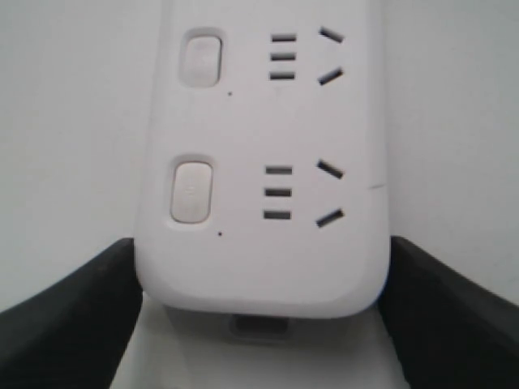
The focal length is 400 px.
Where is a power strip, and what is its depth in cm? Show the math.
Pixel: (262, 219)
Opposite edges: (147, 158), (384, 158)
Apparent size = 384 - 147 = 237 px
True size ≈ 6.8 cm
Distance = focal length * true size / apparent size = 400 * 6.8 / 237 = 11.5 cm
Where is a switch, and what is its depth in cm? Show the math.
Pixel: (193, 176)
Opposite edges: (189, 222), (193, 162)
Apparent size = sqrt((193 - 189)^2 + (222 - 162)^2) = 60 px
True size ≈ 1.7 cm
Distance = focal length * true size / apparent size = 400 * 1.7 / 60 = 11.3 cm
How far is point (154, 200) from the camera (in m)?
0.113
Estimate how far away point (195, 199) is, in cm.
11.1
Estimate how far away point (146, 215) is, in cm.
11.2
